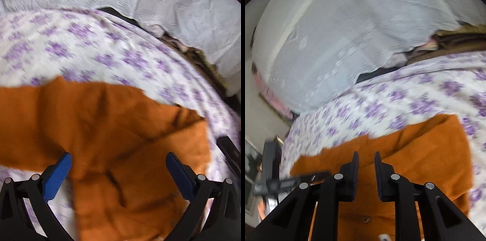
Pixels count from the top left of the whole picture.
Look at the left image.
Farther one, the purple-flowered bedsheet at (83,46) or the orange knit garment at (101,129)?
=> purple-flowered bedsheet
What's the depth of the spot at (123,203) in this frame in centimeters? Leave out the unit.
=> 11.5
Checking: how far is the orange knit garment at (101,129) from the purple-flowered bedsheet at (83,46) in centimeters? Leave out the unit.
=> 18.5
For the spot at (155,51) and the spot at (203,137), whose distance to the camera is larger?
=> spot at (155,51)
Estimate the extra distance from the camera to the spot at (209,115) compared with the spot at (83,123). [centimeters] Leave out the unit.
=> 17.0
Distance of the spot at (208,160) from camera < 40 cm?
=> Yes
